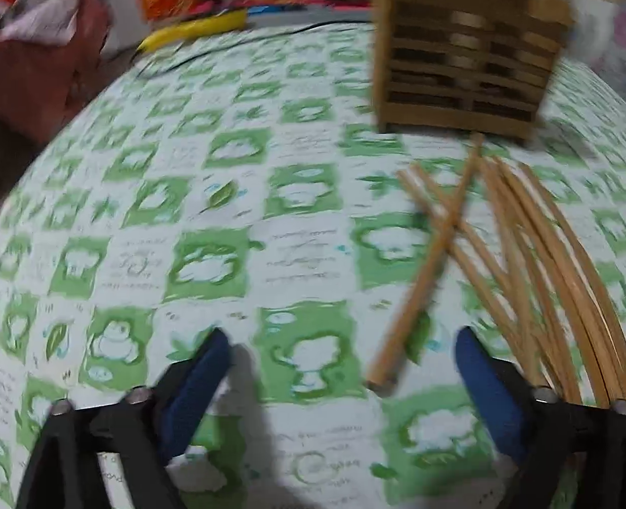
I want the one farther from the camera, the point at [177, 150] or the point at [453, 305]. the point at [177, 150]
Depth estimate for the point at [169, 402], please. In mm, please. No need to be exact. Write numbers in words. seventy-one millimetres
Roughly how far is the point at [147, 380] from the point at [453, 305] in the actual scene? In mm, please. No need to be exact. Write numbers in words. one hundred forty-three millimetres
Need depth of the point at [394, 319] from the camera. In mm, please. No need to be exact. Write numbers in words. one hundred thirty millimetres
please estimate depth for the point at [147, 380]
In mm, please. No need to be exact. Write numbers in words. one hundred fourteen millimetres
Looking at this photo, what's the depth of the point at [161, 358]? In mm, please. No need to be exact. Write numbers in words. one hundred twenty-one millimetres
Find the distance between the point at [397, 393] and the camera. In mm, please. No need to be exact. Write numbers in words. one hundred eleven millimetres
